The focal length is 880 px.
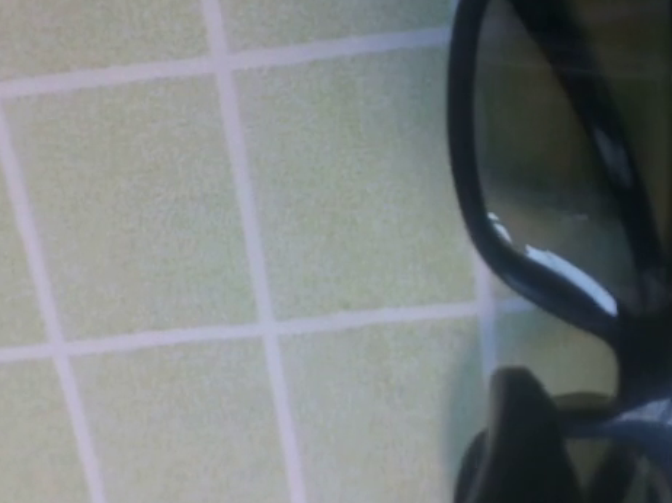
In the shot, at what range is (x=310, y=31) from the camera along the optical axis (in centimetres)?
15.8

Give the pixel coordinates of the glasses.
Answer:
(602, 144)

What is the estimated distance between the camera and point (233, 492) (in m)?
0.19

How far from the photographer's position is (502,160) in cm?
15.7

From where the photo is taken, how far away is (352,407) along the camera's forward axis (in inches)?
7.06

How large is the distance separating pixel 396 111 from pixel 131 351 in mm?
70

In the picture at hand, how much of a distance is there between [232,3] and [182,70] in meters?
0.01

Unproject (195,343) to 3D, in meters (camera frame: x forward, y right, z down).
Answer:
(0.176, -0.028, 0.018)

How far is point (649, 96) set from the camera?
0.15 m

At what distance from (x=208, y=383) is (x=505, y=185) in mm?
71

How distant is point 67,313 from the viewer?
0.17m

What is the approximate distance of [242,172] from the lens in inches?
6.54

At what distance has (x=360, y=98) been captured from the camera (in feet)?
0.53

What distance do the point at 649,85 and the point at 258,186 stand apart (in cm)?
7.2

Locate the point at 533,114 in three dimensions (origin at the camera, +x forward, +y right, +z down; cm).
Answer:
(15.5, 3.5, -2.4)
